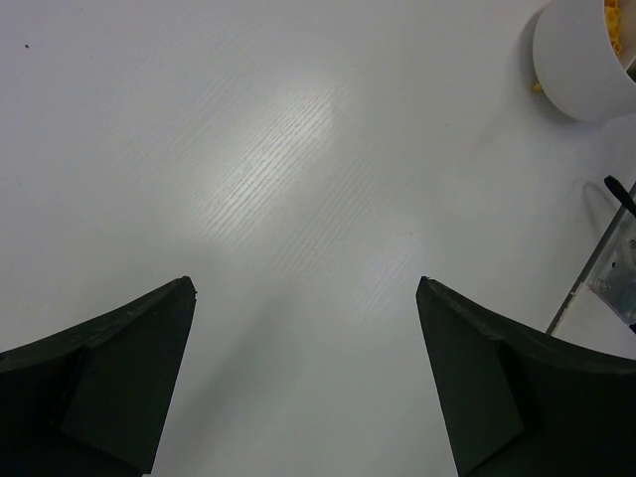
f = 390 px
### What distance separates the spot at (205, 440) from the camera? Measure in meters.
0.320 m

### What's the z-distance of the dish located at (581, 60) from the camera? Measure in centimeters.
36.1 cm

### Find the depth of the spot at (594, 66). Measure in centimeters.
35.5 cm

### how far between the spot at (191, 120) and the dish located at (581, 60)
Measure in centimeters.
36.1 cm

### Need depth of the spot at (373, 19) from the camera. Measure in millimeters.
372 mm

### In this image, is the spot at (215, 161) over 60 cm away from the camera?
no

